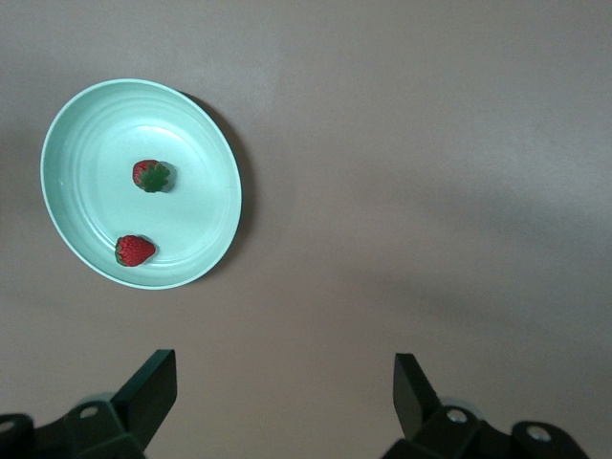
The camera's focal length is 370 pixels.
[INFO] closest between point 208,148 and point 118,385: Point 208,148.
[INFO] closer to viewer point 89,430 vs point 594,261: Point 89,430.
[INFO] estimated depth of point 327,361: 40.0 cm.
[INFO] point 89,430 ↔ point 75,236 distance: 33.3 cm.
[INFO] point 262,169 distance from lens: 35.5 cm.
[INFO] range to point 75,236: 37.3 cm.
[INFO] line length point 594,261 to point 262,169: 32.3 cm.
[INFO] point 118,385 to point 327,361 straight line: 25.5 cm.
